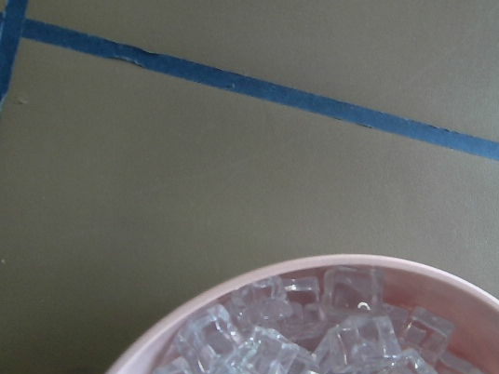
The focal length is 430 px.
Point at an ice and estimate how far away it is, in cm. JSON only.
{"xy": [426, 330], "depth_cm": 20.7}
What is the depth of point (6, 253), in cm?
22.6
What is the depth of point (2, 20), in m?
0.22
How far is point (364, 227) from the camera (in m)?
0.25
